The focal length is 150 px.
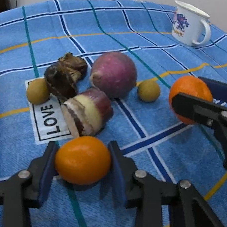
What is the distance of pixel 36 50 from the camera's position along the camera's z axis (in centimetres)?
21.9

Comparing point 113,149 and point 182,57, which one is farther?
point 182,57

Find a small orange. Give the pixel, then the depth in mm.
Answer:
[82, 162], 91 mm

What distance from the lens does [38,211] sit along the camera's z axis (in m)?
0.088

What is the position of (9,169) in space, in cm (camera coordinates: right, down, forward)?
(-8.8, 5.1, 10.3)

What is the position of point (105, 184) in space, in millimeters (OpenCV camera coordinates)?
(-5, 56, 112)

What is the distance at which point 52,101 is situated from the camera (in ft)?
0.513

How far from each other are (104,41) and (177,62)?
13.9cm

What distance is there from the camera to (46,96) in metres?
0.148

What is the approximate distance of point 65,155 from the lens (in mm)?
93

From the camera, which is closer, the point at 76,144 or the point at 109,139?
the point at 76,144

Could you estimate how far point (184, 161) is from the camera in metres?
0.133

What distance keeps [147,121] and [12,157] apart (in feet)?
0.449

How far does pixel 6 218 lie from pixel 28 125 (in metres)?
0.108

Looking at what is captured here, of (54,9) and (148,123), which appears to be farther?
(54,9)

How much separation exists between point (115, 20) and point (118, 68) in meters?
0.241

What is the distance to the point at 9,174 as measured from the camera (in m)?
0.101

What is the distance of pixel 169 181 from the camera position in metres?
0.118
